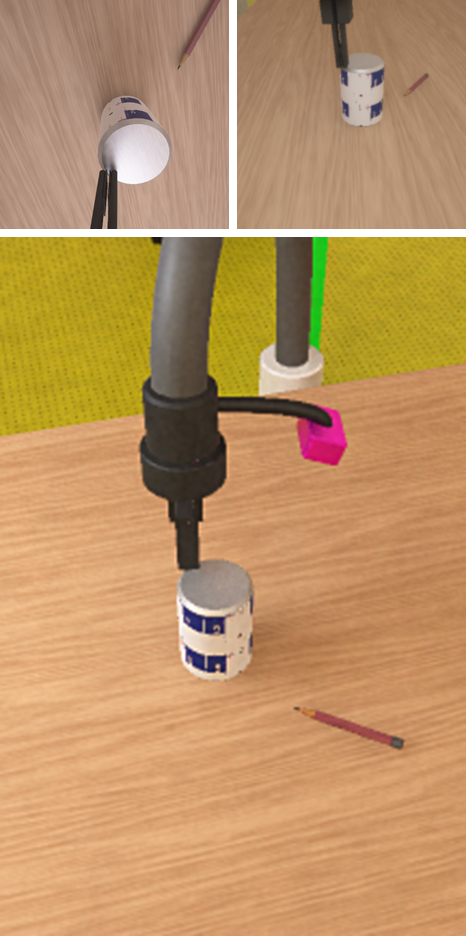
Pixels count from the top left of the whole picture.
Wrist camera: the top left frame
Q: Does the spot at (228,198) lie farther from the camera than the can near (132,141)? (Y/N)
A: Y
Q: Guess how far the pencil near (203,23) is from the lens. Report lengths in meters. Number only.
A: 0.221
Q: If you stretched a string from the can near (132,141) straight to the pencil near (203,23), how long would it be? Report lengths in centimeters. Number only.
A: 18.5
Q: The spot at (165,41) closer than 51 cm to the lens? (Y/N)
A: Y
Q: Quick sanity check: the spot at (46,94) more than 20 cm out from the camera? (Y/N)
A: Y
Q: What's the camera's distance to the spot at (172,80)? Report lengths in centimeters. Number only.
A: 25.3
